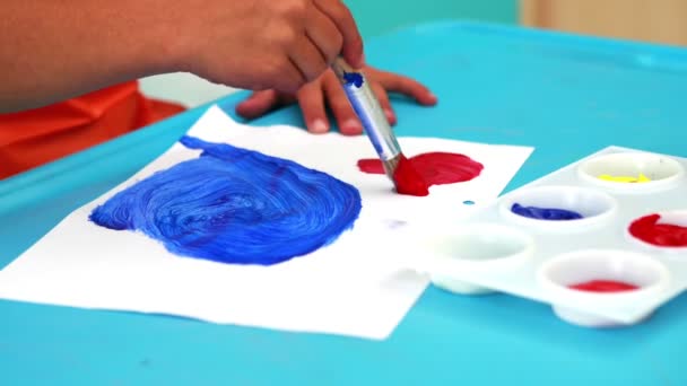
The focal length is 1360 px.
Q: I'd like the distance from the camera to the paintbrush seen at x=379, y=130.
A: It's roughly 668 mm from the lens.
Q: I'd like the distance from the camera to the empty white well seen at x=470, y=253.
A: It's roughly 577 mm from the lens.
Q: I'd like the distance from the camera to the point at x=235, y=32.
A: It's roughly 659 mm from the lens.
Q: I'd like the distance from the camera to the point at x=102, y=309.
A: It's roughly 571 mm from the lens.
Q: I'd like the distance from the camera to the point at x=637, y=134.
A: It's roughly 712 mm from the lens.
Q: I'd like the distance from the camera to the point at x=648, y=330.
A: It's roughly 525 mm from the lens.
